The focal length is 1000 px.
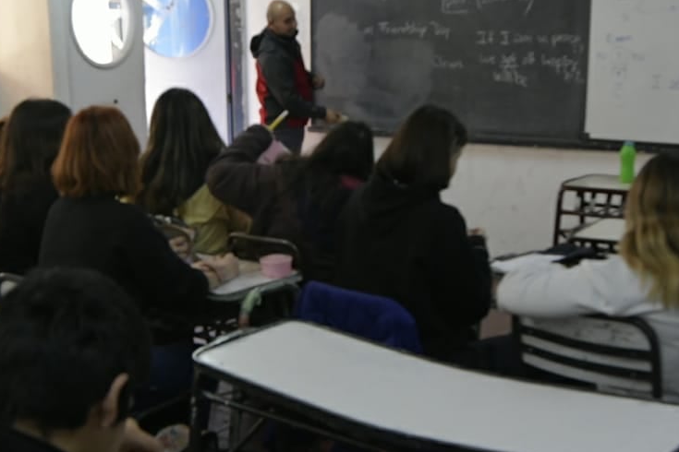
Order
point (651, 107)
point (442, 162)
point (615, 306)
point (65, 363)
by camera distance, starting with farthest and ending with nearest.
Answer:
point (651, 107), point (442, 162), point (615, 306), point (65, 363)

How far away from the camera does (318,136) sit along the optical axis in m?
6.99

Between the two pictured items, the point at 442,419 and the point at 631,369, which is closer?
the point at 442,419

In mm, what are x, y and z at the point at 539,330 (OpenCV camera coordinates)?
(473, 250, 2406)

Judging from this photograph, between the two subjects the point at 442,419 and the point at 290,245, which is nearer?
the point at 442,419

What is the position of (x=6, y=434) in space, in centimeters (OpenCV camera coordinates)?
(-34, 21, 99)

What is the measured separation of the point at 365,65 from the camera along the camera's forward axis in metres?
6.58

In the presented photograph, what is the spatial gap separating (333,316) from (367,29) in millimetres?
4351

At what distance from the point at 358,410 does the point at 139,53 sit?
5352 mm

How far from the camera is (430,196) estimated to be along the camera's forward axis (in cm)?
267

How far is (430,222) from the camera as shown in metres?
2.63

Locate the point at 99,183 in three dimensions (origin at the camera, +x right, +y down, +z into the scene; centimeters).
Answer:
(-64, -11, 265)

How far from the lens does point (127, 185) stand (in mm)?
2697

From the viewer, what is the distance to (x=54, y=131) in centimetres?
319

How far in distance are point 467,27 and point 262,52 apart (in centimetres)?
123

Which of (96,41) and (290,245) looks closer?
(290,245)

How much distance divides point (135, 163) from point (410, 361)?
3.35 ft

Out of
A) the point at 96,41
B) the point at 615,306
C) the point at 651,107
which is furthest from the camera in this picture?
the point at 96,41

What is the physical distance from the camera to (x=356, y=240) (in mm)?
2734

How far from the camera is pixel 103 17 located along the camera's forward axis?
6.47 m

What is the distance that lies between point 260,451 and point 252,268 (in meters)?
0.56

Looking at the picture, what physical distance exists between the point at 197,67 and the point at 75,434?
6624 millimetres

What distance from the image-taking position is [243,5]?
728 centimetres
